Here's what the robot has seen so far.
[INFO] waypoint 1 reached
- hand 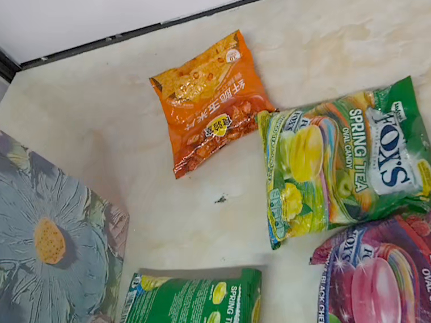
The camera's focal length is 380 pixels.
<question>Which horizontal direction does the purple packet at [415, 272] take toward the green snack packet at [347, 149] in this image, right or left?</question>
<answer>Left.</answer>
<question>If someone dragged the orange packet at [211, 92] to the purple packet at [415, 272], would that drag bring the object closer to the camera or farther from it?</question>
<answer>Closer.</answer>
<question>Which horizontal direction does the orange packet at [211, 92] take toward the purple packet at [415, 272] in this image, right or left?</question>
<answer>Right.</answer>
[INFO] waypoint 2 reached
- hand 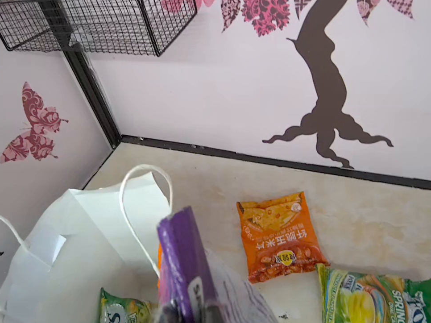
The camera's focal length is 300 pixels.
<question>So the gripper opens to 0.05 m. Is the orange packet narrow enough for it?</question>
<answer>No.</answer>
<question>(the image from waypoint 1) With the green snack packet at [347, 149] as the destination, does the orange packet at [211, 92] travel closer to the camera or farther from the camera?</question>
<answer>Closer.</answer>
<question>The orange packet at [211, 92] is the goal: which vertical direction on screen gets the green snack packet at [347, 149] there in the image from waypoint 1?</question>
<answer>Up.</answer>
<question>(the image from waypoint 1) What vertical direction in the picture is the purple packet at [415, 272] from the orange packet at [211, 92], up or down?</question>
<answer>Down.</answer>
